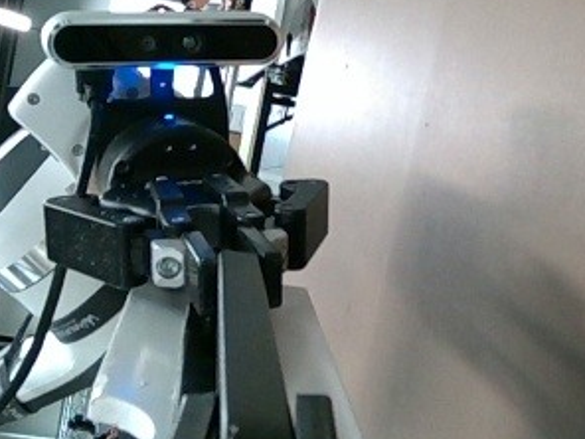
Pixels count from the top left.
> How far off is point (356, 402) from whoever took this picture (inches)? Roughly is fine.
27 inches
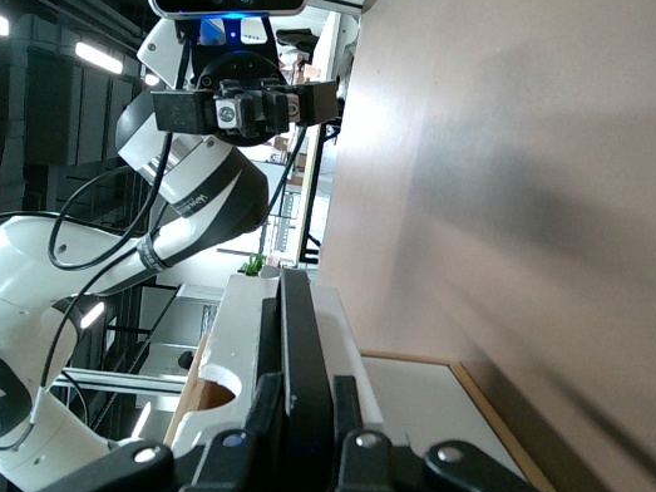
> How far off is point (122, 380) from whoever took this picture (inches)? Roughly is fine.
56 inches
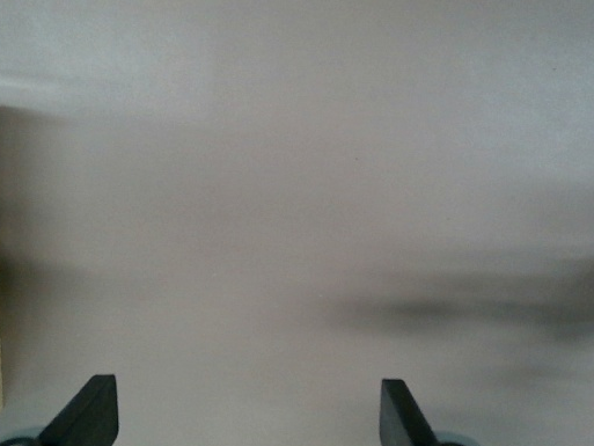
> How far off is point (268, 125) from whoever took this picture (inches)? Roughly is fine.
20 inches
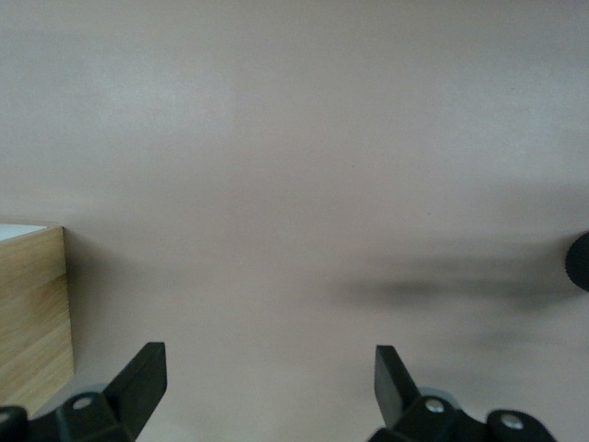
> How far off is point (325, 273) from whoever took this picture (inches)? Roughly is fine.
21 inches
